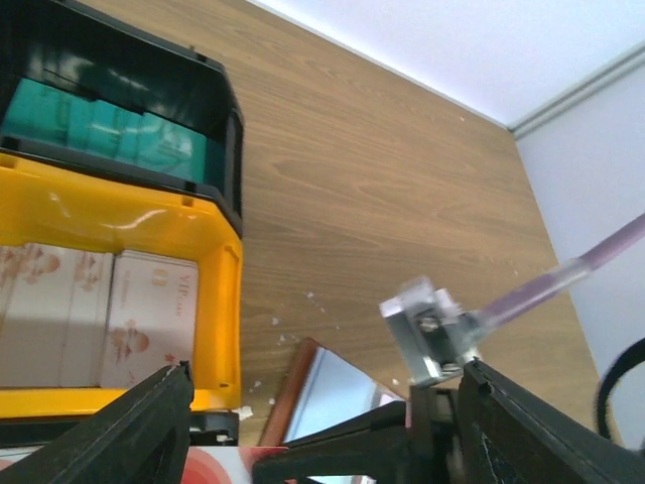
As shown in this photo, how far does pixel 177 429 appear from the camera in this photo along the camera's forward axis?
0.297ft

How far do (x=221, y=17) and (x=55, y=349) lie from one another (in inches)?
14.49

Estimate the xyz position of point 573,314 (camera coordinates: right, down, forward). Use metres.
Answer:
(0.423, 0.113, 0.655)

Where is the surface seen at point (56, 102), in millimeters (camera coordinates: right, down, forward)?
(-192, -105, 285)

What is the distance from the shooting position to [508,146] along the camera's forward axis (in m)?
0.751

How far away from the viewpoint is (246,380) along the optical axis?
0.299m

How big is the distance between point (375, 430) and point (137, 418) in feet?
0.461

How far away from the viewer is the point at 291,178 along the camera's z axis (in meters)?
0.400

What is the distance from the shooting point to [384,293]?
0.417 metres

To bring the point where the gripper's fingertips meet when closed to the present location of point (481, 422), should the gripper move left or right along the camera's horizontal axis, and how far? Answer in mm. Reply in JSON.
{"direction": "right", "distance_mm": 33}

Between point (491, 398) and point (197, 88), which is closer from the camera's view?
point (491, 398)

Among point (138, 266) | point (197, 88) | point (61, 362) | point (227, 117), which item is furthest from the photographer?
point (227, 117)

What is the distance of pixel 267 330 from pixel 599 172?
687 mm

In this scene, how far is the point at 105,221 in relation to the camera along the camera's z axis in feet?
0.786

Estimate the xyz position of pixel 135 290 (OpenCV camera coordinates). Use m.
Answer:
(-0.125, 0.030, 0.264)

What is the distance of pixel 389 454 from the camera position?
0.156m

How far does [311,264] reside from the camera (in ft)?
1.232

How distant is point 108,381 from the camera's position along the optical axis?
23.6cm

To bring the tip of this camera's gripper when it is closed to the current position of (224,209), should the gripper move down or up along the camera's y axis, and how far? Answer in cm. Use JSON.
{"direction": "up", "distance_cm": 5.9}

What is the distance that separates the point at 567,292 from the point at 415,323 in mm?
646

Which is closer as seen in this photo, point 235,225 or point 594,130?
point 235,225

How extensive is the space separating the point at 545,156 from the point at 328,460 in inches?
31.51

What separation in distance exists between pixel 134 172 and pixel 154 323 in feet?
0.333

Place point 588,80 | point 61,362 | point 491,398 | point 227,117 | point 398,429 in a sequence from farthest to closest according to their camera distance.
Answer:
point 588,80 > point 227,117 > point 61,362 > point 398,429 > point 491,398

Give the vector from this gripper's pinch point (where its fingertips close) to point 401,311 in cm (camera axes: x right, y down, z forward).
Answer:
(3.1, -0.9, 6.1)

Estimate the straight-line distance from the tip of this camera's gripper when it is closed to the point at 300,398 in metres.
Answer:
0.231

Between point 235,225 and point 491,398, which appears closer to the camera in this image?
point 491,398
